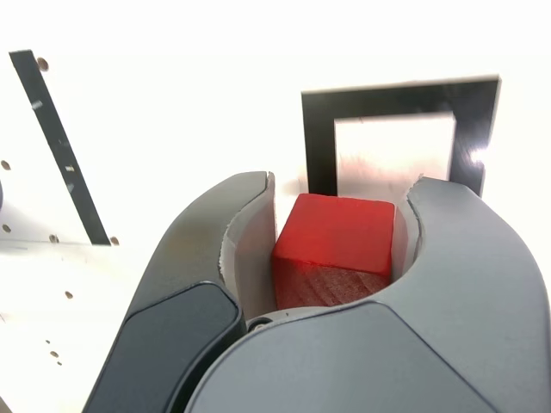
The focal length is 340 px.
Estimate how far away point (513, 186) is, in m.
0.180
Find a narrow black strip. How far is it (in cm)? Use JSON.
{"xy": [62, 148], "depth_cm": 24.3}
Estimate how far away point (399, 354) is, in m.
0.054
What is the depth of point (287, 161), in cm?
20.5
